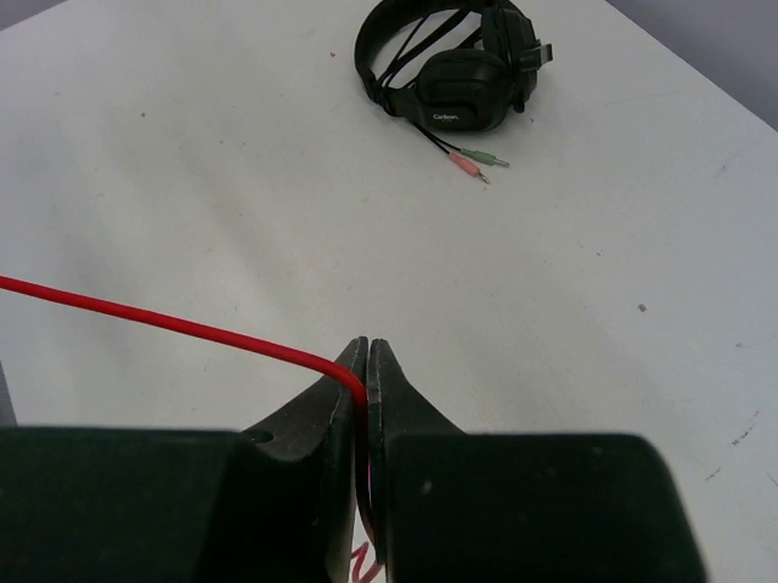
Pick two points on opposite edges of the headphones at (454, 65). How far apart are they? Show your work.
Physical size ≈ 17.8 cm
Opposite edges: (355, 65), (541, 65)
Size in pixels = 541 − 355 = 186 px
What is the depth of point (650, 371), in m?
0.358
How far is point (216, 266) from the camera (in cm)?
42.9
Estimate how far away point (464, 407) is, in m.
0.362
